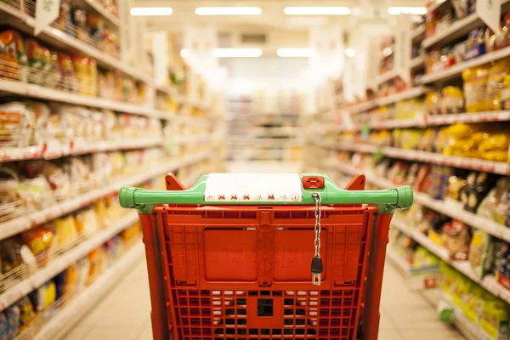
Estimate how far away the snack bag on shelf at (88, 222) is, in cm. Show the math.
Endpoints: (82, 210), (90, 235)
Physical span ≈ 21.2 cm
Span in pixels = √((90 − 82)² + (235 − 210)²) = 26 px
Focal length ≈ 350 px
Depth = focal length × physical span / span in pixels = 350 × 21.2 / 26 = 285.4 cm
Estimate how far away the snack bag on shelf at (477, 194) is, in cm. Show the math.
Endpoints: (490, 173), (465, 209)
Physical span ≈ 29.3 cm
Span in pixels = √((490 − 465)² + (209 − 173)²) = 44 px
Depth = focal length × physical span / span in pixels = 350 × 29.3 / 44 = 233.1 cm
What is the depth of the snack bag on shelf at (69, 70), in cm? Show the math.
Endpoints: (66, 55), (70, 91)
Physical span ≈ 26.3 cm
Span in pixels = √((70 − 66)² + (91 − 55)²) = 36 px
Depth = focal length × physical span / span in pixels = 350 × 26.3 / 36 = 255.7 cm
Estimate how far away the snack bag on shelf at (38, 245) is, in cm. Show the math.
Endpoints: (40, 225), (40, 266)
Physical span ≈ 25.0 cm
Span in pixels = 266 − 225 = 41 px
Depth = focal length × physical span / span in pixels = 350 × 25.0 / 41 = 213.4 cm
